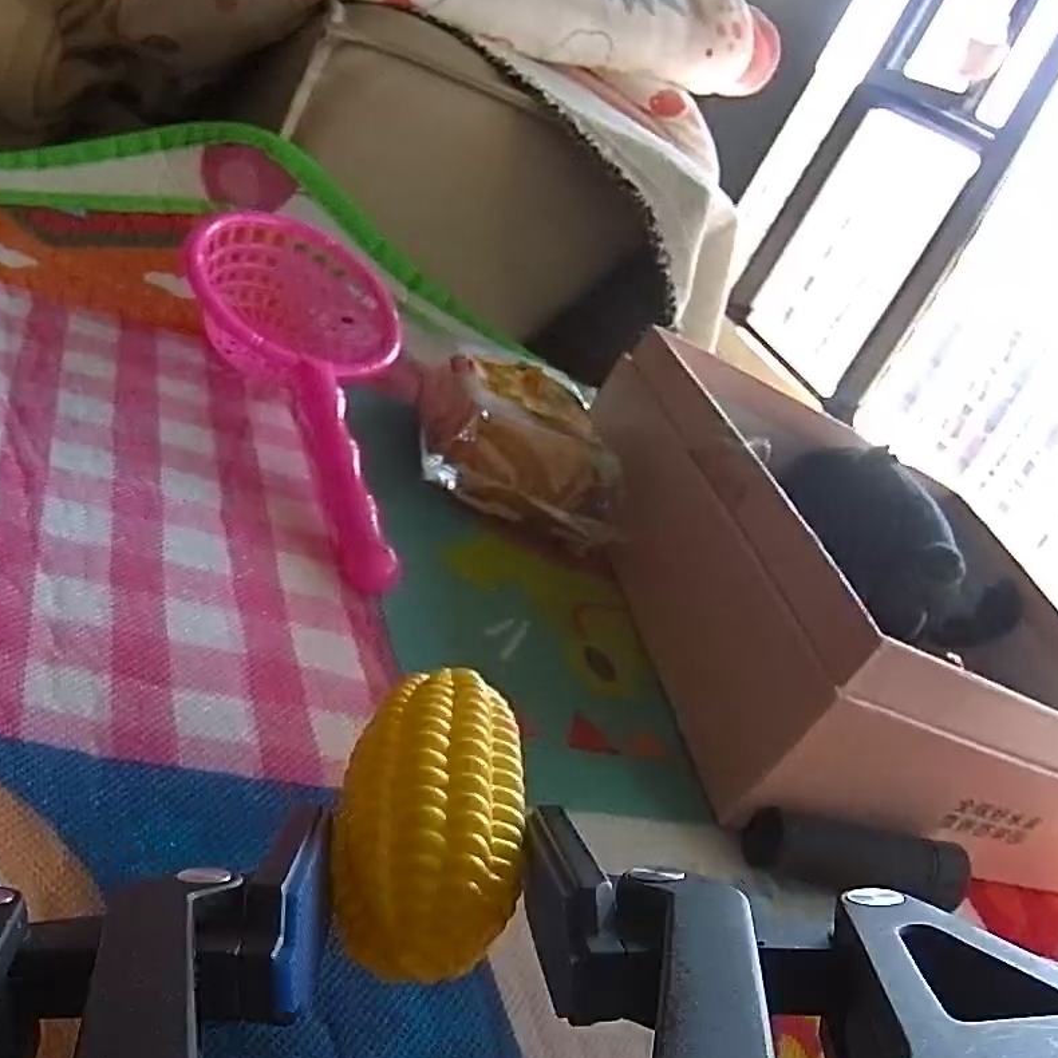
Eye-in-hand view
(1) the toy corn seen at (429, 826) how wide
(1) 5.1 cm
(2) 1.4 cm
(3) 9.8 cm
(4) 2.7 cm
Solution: 4
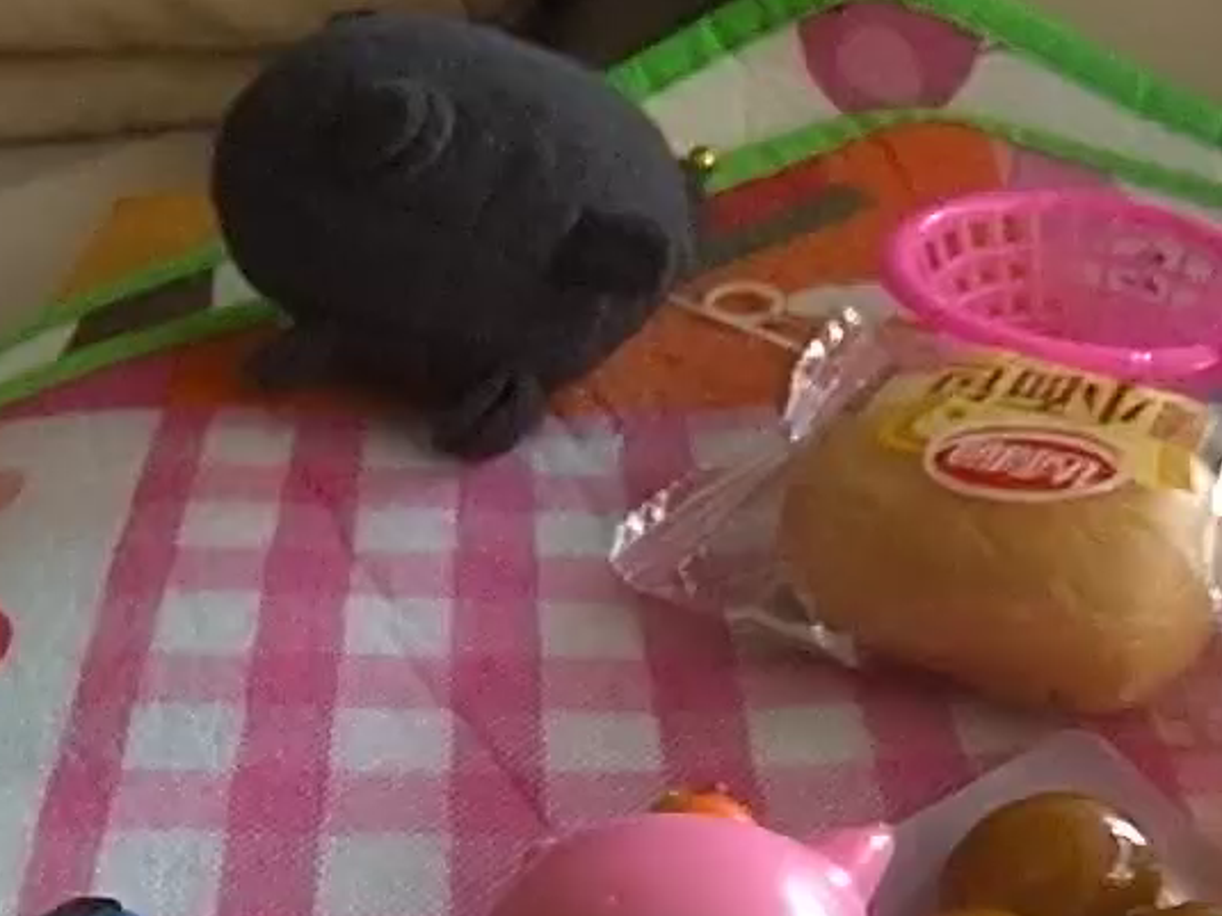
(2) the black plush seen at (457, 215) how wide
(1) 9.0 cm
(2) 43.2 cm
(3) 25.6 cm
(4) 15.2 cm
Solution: 1
